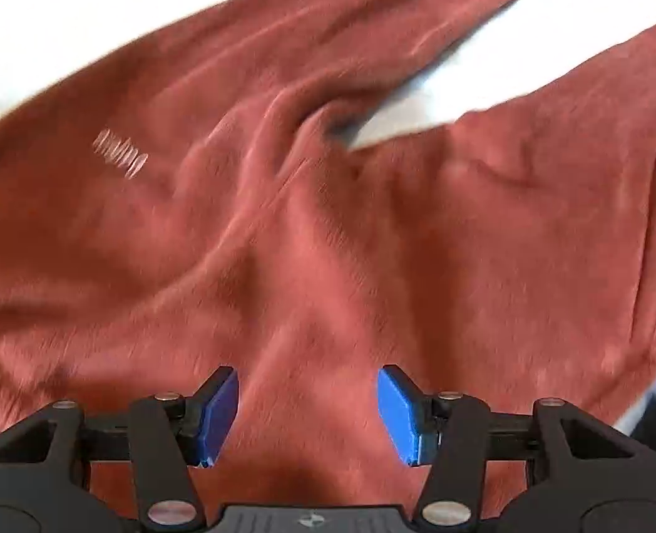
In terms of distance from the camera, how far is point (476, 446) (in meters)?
0.08

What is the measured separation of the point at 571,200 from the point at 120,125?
34.9cm

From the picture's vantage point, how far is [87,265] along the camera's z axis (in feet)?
0.87

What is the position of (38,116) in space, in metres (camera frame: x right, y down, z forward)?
(-0.224, -0.117, 0.299)

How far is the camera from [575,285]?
0.28m

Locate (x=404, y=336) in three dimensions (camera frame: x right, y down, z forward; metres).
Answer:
(0.042, 0.038, 0.252)

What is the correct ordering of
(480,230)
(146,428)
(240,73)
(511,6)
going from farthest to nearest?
(511,6) > (240,73) > (480,230) > (146,428)

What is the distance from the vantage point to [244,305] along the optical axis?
26.0 centimetres

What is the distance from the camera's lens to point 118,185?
1.009ft

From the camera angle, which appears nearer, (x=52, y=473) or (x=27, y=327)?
(x=52, y=473)

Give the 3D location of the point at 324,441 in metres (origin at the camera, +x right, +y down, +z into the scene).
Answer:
(-0.001, 0.092, 0.233)

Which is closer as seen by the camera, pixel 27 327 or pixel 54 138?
pixel 27 327

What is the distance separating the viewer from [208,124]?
0.34 metres

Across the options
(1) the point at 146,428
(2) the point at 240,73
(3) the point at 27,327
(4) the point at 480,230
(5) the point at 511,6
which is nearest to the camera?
(1) the point at 146,428

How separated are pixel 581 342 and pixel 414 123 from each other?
209mm

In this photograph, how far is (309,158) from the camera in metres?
0.30

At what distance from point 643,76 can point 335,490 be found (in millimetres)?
474

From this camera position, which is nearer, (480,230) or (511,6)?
(480,230)

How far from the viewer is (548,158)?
1.073 feet

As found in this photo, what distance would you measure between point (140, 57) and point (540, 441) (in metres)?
0.41

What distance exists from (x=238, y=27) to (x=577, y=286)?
0.36m

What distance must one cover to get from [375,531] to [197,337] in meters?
0.20

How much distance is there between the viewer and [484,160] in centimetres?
32.4
